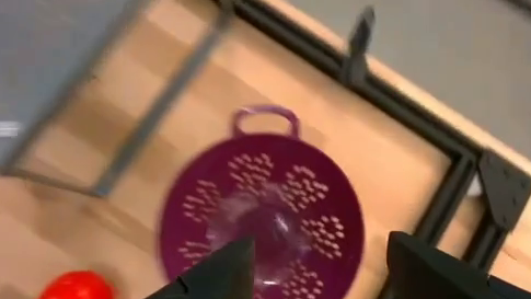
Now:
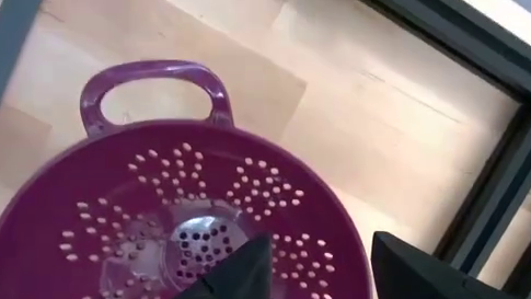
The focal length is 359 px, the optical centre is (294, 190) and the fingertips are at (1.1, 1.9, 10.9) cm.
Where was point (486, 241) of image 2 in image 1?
[432, 239]
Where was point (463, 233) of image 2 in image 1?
[420, 235]
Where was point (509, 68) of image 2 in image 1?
[442, 137]
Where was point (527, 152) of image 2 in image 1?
[454, 184]
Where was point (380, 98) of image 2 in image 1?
[370, 149]
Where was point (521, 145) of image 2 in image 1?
[451, 181]
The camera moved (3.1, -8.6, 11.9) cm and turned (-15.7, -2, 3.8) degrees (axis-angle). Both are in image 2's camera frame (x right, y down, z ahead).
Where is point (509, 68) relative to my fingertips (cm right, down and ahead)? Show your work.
Same point in image 1: (442, 137)
Lens distortion: small
Corrected for the turn = (442, 137) rotated by (15.7, 2, -3.8) degrees = (463, 16)
Parallax in y = 16 - 68 = -52 px
Pixels from centre = 16 - 190 = -174 px
Depth = (focal length × move down - pixels from centre × move ahead) / parallax = (359 × (-8.6) - (-174) × 11.9) / (-52) = (-3087.4 - (-2070.6)) / (-52) = -1016.8 / (-52) = 19.6 cm
Right of the camera ≈ 11.9 cm
Down from the camera ≈ -6.8 cm
From the fingertips = (right, down, depth) - fingertips = (11.9, -6.8, 19.6) - (1.1, 1.9, 10.9) = (10.8, -8.7, 8.7) cm
Is that point where the fingertips would close? no
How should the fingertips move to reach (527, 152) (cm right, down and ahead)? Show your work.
Same point in image 1: (454, 184)
Lens distortion: small
Corrected for the turn = (454, 184) rotated by (15.7, 2, -3.8) degrees = (473, 70)
Parallax in y = 70 - 152 = -82 px
Pixels from centre = 70 - 190 = -120 px
Depth = (focal length × move down - pixels from centre × move ahead) / parallax = (359 × (-8.6) - (-120) × 11.9) / (-82) = (-3087.4 - (-1428)) / (-82) = -1659.4 / (-82) = 20.2 cm
Right of the camera ≈ 13.3 cm
Down from the camera ≈ -2.2 cm
From the fingertips = (right, down, depth) - fingertips = (13.3, -2.2, 20.2) - (1.1, 1.9, 10.9) = (12.2, -4.1, 9.3) cm
Is that point where the fingertips would close? no
